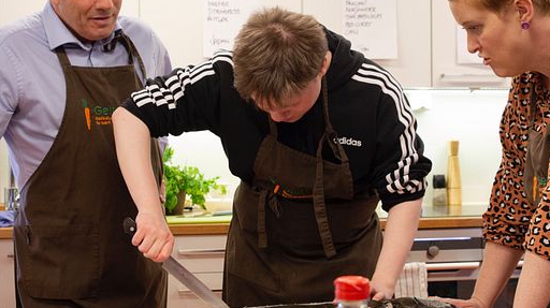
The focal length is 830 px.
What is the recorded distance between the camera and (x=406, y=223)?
1.88 m

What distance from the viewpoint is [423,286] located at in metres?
2.71

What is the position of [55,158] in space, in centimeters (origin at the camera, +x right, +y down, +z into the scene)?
(-54, 1, 201)

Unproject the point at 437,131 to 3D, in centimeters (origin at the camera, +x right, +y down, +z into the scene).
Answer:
(79, -11, 404)

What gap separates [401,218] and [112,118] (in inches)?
28.8

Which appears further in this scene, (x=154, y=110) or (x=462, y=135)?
(x=462, y=135)

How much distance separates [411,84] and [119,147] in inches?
77.8

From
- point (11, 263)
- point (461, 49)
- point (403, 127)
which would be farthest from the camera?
point (461, 49)

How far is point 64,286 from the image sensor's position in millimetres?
1987

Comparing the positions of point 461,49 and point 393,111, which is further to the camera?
point 461,49

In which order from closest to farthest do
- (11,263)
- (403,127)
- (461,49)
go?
(403,127) → (11,263) → (461,49)

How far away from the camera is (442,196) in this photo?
154 inches

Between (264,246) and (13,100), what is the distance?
0.70 meters

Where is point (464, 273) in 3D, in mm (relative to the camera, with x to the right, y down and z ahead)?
(752, 473, 3326)

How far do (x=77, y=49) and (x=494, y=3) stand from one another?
1.06 metres

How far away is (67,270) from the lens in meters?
2.00

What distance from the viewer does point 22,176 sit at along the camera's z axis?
2059mm

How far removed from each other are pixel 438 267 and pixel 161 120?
170 centimetres

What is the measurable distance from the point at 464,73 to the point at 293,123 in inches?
74.4

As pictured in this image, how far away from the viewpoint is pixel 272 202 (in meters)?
1.97

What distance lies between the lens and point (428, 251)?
3280 mm

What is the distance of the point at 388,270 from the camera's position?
6.00 ft
